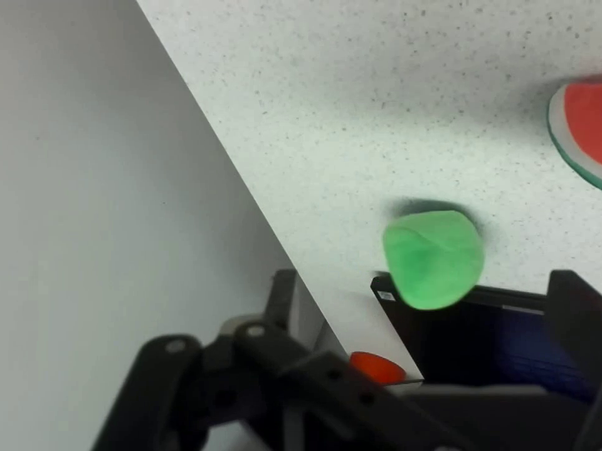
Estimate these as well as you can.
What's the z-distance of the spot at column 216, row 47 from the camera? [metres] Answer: Looks like 0.275 m.
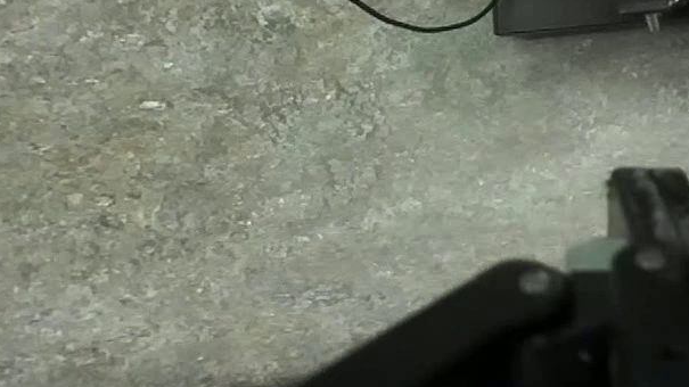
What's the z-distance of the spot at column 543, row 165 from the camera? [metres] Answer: Looks like 1.051 m.
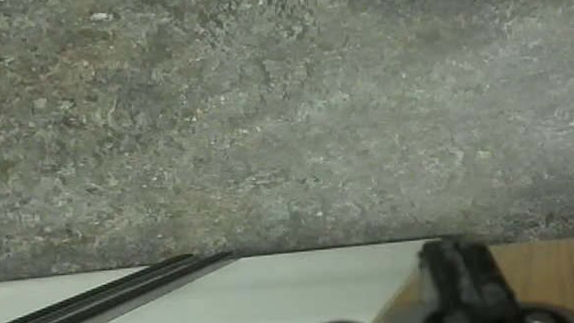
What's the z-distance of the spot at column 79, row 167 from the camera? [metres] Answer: Looks like 1.291 m.
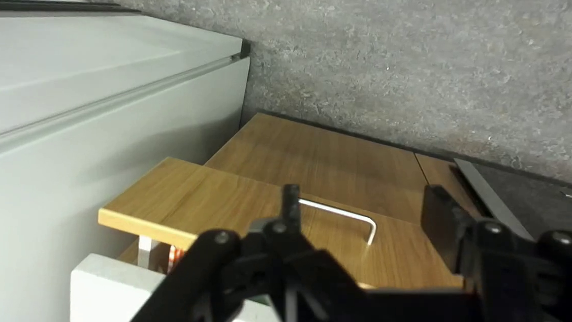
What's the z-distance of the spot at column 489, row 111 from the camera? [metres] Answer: Looks like 1.064 m.
